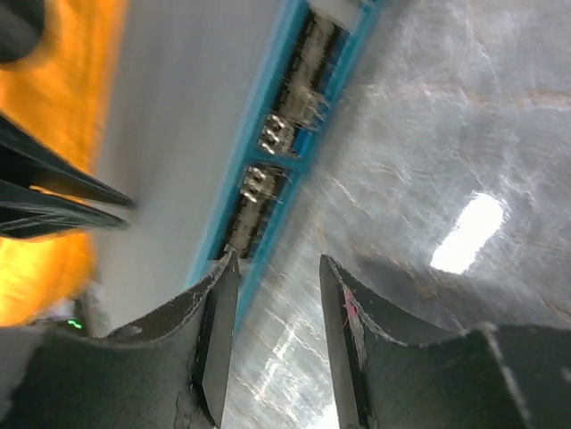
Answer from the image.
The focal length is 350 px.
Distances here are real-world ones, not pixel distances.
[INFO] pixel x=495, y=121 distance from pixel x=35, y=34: 43.6 centimetres
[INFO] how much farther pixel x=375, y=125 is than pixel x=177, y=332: 7.7 centimetres
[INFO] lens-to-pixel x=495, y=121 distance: 11.3 centimetres
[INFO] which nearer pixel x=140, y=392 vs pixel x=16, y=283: pixel x=140, y=392
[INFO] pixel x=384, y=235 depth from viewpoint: 14.3 centimetres
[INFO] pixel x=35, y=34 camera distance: 35.6 centimetres
